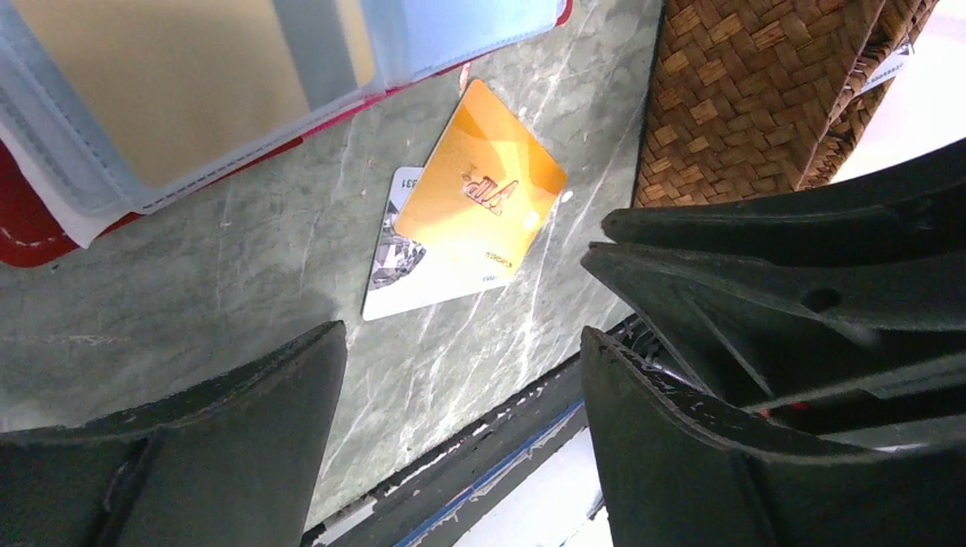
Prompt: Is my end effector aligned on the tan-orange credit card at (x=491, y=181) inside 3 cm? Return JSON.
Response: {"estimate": true}

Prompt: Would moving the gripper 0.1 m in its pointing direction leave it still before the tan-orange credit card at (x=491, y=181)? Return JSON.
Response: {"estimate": false}

